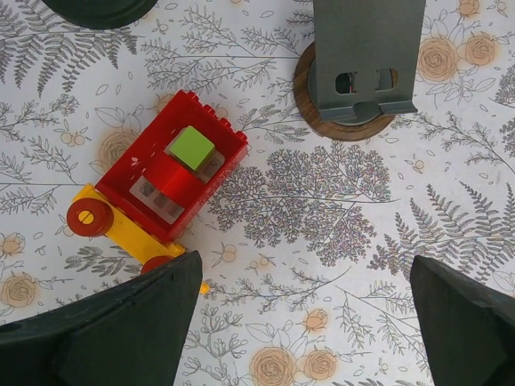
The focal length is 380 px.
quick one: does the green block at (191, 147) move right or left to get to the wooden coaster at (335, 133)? right
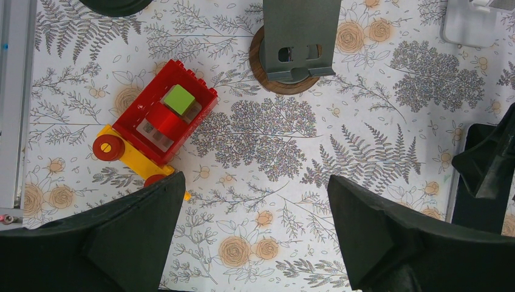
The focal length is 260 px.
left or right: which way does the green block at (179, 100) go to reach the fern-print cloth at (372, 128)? right
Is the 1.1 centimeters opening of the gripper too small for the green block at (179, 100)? yes
